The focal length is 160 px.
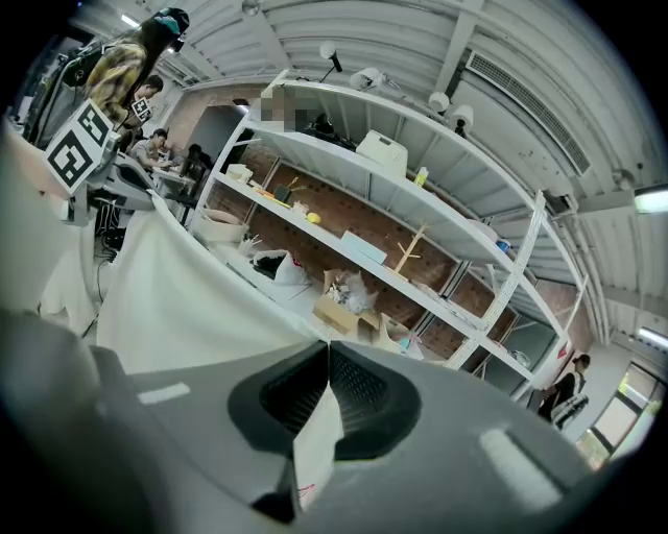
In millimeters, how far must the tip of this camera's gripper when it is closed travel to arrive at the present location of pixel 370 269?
636

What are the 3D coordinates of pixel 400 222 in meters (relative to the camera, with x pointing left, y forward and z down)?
(-0.563, 1.201, -0.334)

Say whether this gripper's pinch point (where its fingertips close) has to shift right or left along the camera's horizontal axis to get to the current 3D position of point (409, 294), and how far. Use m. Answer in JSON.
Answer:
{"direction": "right", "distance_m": 0.373}

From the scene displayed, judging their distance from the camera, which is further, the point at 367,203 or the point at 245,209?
the point at 245,209

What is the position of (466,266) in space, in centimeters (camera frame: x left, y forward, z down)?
(-113.6, 108.9, 2.5)

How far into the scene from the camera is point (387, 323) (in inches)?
39.32

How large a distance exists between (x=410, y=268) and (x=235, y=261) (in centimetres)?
133.0

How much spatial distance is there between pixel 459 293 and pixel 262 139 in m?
2.11

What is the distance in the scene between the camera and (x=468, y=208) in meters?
1.04

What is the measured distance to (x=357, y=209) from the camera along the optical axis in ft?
4.30

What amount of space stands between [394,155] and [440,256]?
0.97 meters

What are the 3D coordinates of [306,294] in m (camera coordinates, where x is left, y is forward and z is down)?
(0.163, 1.010, 0.204)

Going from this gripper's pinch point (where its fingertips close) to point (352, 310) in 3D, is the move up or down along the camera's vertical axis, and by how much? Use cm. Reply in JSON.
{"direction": "down", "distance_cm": 19.8}

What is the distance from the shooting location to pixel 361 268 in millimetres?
1356

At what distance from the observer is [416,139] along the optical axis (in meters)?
0.76

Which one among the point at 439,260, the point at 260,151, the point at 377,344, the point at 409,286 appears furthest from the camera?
the point at 260,151

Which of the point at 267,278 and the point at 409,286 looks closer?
the point at 409,286

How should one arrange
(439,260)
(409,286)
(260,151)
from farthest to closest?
(260,151), (439,260), (409,286)

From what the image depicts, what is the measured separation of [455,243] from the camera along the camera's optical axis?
0.88 m

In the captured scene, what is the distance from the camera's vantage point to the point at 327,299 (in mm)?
762

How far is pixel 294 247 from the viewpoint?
4.816ft

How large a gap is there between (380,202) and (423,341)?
1.34 m

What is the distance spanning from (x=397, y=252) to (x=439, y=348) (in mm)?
1082

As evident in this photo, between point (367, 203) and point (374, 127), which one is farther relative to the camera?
point (367, 203)

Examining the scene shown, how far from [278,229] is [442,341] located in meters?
1.96

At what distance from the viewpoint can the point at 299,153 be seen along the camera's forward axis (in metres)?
0.98

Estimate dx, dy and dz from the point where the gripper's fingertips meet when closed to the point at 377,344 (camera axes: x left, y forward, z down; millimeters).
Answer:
(-261, 687, 396)
